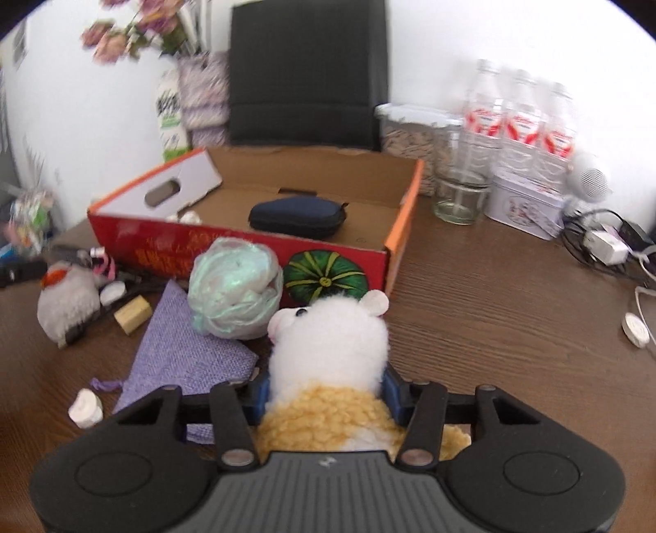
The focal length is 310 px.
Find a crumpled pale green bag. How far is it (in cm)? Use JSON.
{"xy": [236, 289], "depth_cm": 16.4}
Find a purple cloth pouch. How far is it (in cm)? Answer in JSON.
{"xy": [185, 357], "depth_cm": 17.5}
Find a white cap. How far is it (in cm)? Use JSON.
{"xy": [86, 408], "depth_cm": 14.4}
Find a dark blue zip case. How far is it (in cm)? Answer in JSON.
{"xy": [297, 215], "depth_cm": 21.9}
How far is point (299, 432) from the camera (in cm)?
8.3
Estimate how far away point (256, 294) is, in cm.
17.1
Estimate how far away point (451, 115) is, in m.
0.357
